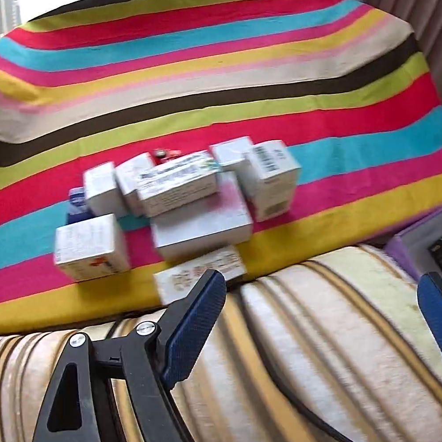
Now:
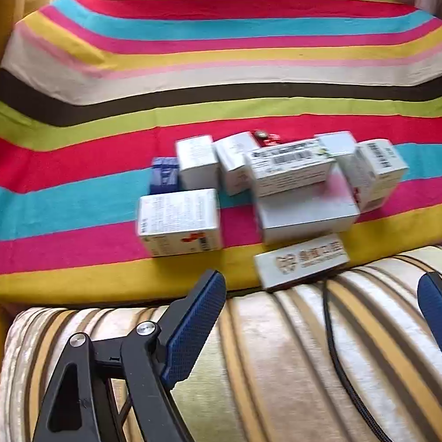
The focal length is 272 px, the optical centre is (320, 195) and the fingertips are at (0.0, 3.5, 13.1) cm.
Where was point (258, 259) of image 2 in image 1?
[157, 277]
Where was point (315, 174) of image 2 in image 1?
[202, 187]
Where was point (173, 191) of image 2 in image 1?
[83, 220]
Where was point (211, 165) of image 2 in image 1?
[111, 190]
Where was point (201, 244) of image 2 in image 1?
[109, 267]
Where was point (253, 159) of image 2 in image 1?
[140, 181]
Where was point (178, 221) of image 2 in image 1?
[84, 247]
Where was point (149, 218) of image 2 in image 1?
[62, 248]
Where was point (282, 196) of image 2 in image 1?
[175, 213]
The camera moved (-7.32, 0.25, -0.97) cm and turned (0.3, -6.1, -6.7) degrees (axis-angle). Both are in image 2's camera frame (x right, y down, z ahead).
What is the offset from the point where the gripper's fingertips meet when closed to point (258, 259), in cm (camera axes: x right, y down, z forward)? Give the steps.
Same point in image 1: (157, 277)
Lens distortion: too large to triangulate
Depth by eye ≈ 21.7 cm
Right of the camera ≈ -5.1 cm
Down from the camera ≈ 5.2 cm
From the fingertips = (right, down, depth) − fingertips = (-5.1, 5.2, 21.7) − (0.0, 3.5, 13.1) = (-5.1, 1.7, 8.6) cm
Is that point where the fingertips would close? no
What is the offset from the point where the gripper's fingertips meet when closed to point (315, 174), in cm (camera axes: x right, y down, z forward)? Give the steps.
Same point in image 1: (202, 187)
Lens distortion: too large to triangulate
Depth by eye ≈ 24.1 cm
Right of the camera = (x − centre x) × depth ÷ focal length = (315 − 320) × 24.1 ÷ 272 = -0.4 cm
Down from the camera = (y − centre y) × depth ÷ focal length = (174 − 195) × 24.1 ÷ 272 = -1.9 cm
From the fingertips = (right, down, depth) − fingertips = (-0.4, -1.9, 24.1) − (0.0, 3.5, 13.1) = (-0.4, -5.4, 11.0) cm
Is that point where the fingertips would close? no
